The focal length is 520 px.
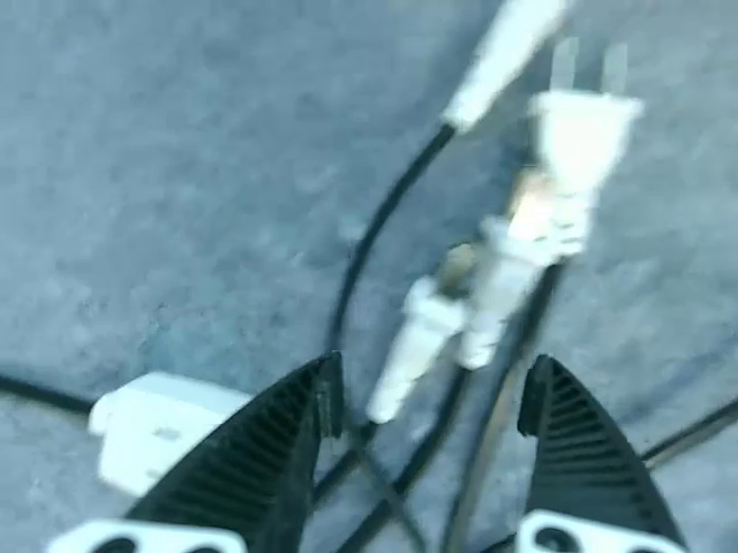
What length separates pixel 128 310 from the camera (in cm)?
16.6

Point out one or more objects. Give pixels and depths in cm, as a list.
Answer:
- two-prong plug [582, 128]: 13.9 cm

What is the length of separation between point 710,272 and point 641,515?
0.094m

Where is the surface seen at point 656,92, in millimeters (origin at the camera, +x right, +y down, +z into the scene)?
(78, -52, 148)

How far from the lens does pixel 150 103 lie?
0.535 feet

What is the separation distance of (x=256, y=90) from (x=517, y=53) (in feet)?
0.255

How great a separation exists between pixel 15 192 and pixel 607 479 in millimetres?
186

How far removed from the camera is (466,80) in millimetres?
153

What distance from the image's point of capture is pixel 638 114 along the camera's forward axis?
0.149m

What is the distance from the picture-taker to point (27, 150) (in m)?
0.167

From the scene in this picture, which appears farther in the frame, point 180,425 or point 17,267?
point 17,267

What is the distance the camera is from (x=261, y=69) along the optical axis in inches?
6.28

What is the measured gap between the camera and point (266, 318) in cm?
16.2

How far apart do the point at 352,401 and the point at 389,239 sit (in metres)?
0.051

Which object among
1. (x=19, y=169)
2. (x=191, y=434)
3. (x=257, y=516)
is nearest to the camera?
(x=257, y=516)

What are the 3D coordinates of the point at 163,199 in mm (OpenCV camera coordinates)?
(-69, -24, 164)

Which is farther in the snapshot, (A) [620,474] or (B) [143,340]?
(B) [143,340]

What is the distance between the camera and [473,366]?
153 mm
